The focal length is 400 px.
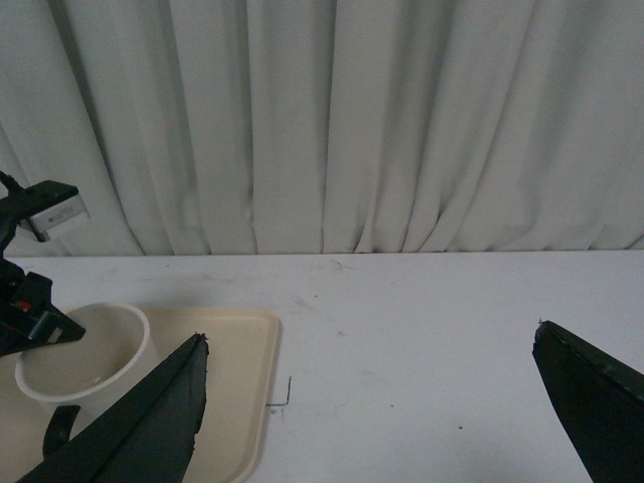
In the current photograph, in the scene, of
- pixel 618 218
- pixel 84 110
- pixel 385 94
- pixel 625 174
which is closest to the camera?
pixel 385 94

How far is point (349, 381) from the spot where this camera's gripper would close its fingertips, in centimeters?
34.9

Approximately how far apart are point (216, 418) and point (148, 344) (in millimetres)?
107

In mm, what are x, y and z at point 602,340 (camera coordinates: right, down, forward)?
(340, 115, 483)

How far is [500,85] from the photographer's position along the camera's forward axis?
0.461m

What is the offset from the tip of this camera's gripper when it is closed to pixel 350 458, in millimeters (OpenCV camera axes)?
(17, 166, 254)

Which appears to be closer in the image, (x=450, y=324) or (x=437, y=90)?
(x=437, y=90)

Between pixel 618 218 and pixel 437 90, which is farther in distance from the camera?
pixel 618 218

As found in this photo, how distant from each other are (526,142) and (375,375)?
1.173 feet

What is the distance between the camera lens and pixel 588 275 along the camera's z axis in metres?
0.594

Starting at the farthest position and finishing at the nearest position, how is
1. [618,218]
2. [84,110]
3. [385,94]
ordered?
[618,218] → [84,110] → [385,94]

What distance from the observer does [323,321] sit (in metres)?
0.509

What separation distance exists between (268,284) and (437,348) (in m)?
0.246

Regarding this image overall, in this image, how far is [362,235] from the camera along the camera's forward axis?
1.995 feet

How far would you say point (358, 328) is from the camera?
49.8 centimetres

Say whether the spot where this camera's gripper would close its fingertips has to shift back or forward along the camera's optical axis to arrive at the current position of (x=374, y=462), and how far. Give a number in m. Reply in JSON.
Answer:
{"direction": "forward", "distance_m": 0.251}

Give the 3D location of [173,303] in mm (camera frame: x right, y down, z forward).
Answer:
(-200, 77, 537)

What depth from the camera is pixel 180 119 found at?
49.8 centimetres

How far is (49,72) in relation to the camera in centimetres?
45.7

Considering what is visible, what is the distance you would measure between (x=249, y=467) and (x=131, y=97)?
0.416 m

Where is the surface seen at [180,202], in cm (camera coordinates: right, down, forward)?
(-20.1, -6.2, 56.8)

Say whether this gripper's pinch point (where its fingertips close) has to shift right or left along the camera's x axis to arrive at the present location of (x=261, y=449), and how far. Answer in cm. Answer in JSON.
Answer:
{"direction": "left", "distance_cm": 6.3}

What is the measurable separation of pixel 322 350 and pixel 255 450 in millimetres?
141

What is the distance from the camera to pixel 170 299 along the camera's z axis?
54.5 centimetres

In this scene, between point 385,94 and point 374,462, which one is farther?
point 385,94

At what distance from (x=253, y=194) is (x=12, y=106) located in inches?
11.89

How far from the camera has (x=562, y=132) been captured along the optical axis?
1.676ft
